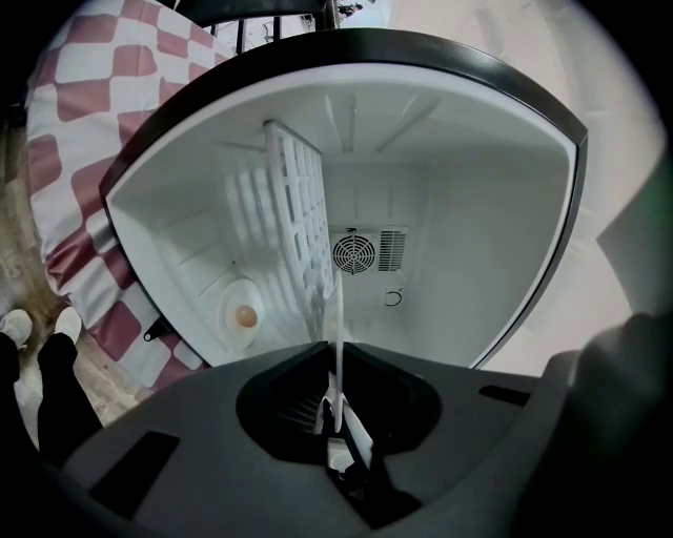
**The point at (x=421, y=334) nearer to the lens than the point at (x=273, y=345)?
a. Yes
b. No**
a. Yes

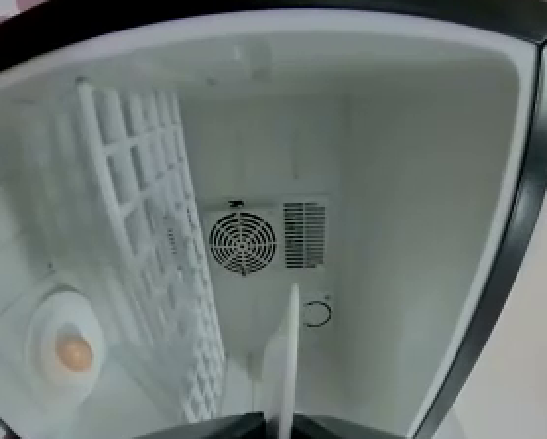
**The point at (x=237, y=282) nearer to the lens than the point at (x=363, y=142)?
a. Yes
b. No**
b. No

